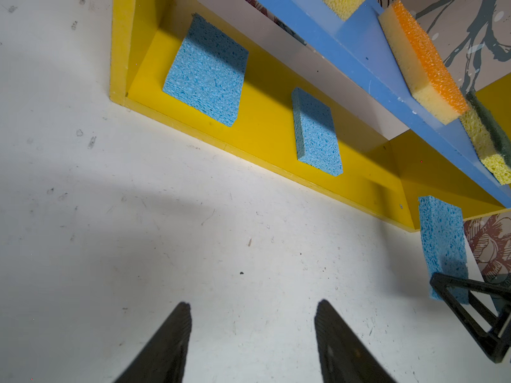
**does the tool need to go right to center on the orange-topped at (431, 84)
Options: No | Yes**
Yes

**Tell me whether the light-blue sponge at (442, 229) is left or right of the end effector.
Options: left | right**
right

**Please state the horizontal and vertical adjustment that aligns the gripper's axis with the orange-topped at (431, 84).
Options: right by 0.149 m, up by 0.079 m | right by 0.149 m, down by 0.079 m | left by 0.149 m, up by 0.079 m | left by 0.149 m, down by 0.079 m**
right by 0.149 m, up by 0.079 m

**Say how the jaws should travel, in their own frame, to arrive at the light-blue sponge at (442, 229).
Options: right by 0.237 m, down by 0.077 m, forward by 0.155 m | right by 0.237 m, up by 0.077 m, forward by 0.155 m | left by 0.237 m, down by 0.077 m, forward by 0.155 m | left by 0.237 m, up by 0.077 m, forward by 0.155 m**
right by 0.237 m, down by 0.077 m, forward by 0.155 m

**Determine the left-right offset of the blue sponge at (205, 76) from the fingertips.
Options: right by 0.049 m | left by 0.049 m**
left by 0.049 m

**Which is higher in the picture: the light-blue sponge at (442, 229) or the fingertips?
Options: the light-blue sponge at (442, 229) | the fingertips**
the light-blue sponge at (442, 229)

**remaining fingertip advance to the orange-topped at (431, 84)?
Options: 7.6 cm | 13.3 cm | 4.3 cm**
13.3 cm

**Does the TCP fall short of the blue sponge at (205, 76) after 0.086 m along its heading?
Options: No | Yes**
Yes

